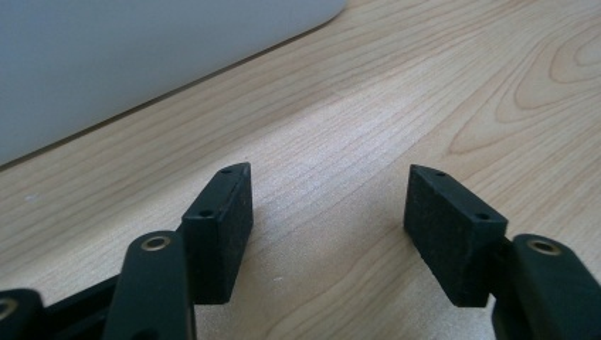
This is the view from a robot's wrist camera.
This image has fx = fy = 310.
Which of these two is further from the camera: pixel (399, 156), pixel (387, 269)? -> Pixel (399, 156).
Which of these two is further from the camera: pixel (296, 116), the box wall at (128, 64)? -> Pixel (296, 116).
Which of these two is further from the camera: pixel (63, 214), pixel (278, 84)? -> Pixel (278, 84).
